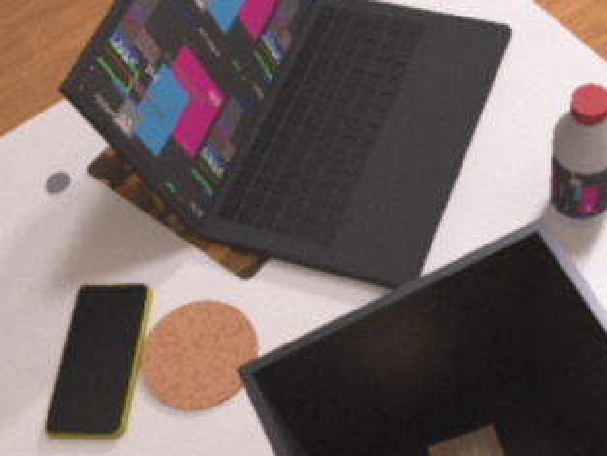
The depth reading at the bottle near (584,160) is 0.683 m.
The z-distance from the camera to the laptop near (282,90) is 0.898 m.
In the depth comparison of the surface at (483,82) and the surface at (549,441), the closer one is the surface at (549,441).
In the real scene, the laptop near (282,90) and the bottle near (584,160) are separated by 0.328 m, point to point.
